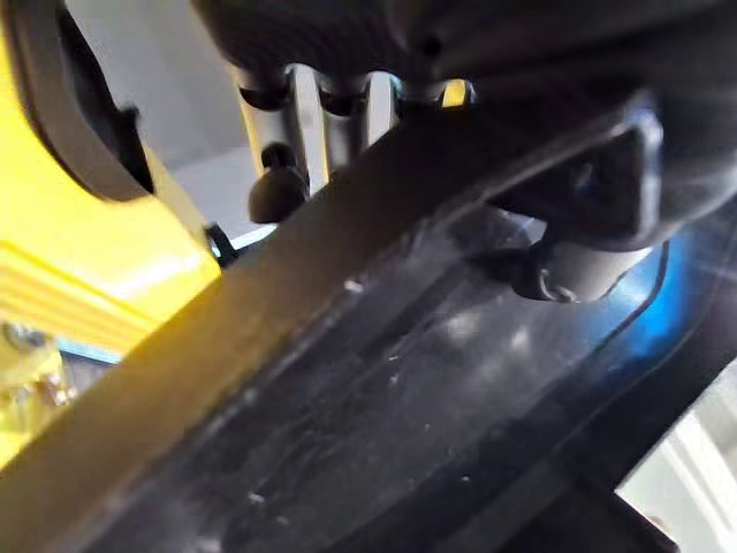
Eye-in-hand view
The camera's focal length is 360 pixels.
1. Which one is deeper in the image, the surface at (x=583, y=216) or the surface at (x=342, y=386)?
the surface at (x=342, y=386)
2. Who's farther from the camera here, the surface at (x=289, y=112) or the surface at (x=212, y=471)?
the surface at (x=289, y=112)
3. The surface at (x=583, y=216) is how far from the surface at (x=212, y=471) in centimetres? Roughly is fine.
about 9 centimetres
4. what depth is the surface at (x=457, y=118) at
Give it in centimetres. Roughly is fine.
about 6 centimetres
5. What depth does the camera see the surface at (x=328, y=228) at in centimetres? Roughly is fine.
about 6 centimetres
6. depth from camera for the surface at (x=393, y=24)
Give it in centimetres. Roughly is fine.
about 5 centimetres
